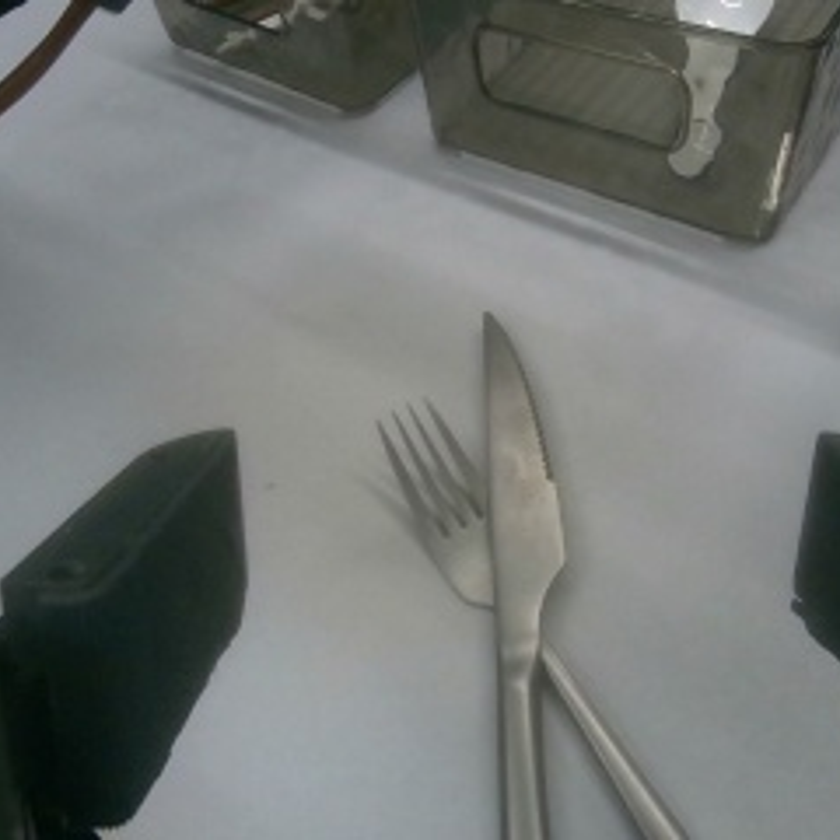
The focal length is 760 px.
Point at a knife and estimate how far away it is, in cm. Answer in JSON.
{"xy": [526, 533], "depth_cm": 21.4}
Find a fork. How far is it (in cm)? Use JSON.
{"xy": [449, 495], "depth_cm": 23.4}
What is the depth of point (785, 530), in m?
0.21
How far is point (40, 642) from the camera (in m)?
0.06
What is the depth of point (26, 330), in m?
0.30
